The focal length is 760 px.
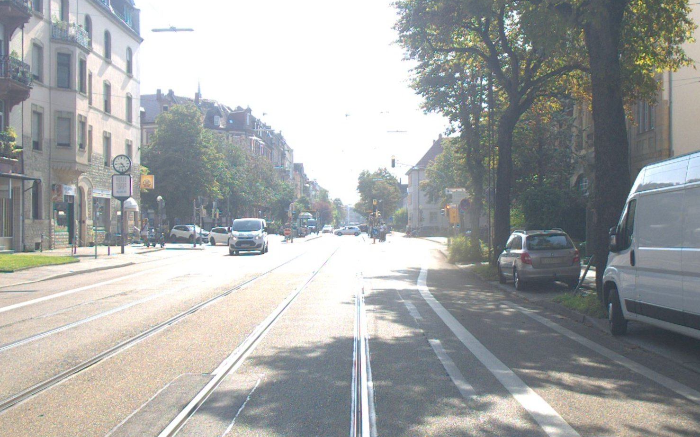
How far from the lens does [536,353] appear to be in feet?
31.1

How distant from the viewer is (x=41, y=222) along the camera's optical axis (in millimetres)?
41209

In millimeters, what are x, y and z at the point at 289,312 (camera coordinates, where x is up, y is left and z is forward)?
(-1586, 1064, 13540)

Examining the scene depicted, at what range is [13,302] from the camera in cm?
1622

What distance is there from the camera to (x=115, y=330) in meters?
11.3

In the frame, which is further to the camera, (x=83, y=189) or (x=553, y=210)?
(x=83, y=189)

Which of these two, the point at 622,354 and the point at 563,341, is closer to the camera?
the point at 622,354

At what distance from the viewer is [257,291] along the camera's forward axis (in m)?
17.9

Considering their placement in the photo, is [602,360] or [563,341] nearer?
[602,360]

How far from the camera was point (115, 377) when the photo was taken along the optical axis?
7844 millimetres

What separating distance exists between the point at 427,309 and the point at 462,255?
21.5m

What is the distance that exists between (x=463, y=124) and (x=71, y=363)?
27.5 m

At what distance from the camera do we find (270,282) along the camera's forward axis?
69.2 ft

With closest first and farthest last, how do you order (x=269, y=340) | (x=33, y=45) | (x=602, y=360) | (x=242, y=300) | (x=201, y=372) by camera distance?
(x=201, y=372) → (x=602, y=360) → (x=269, y=340) → (x=242, y=300) → (x=33, y=45)

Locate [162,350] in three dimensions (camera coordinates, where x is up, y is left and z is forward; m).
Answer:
(-1.54, 2.30, 9.39)

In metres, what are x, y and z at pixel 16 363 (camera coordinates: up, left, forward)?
(-1.56, 3.78, 8.72)

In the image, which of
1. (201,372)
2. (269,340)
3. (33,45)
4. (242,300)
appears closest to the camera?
(201,372)

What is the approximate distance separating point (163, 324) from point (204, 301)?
3.70 m

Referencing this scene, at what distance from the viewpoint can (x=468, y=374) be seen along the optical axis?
7.97 m

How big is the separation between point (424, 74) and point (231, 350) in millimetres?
29004

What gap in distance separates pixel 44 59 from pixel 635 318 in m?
38.5

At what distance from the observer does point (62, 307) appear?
15.0 metres

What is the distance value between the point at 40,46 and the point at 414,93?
69.3ft
